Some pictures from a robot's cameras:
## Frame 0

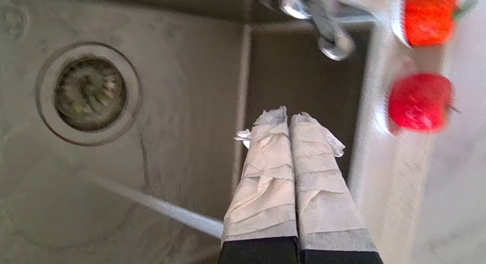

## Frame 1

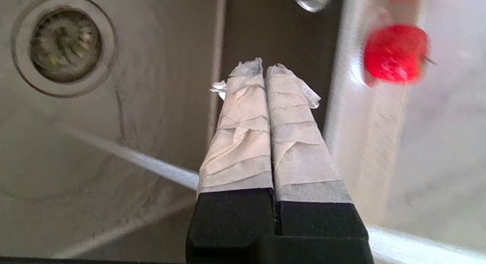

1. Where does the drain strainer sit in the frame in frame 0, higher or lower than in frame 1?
lower
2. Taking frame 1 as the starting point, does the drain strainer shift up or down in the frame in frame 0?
down
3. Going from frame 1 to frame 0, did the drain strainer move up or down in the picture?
down
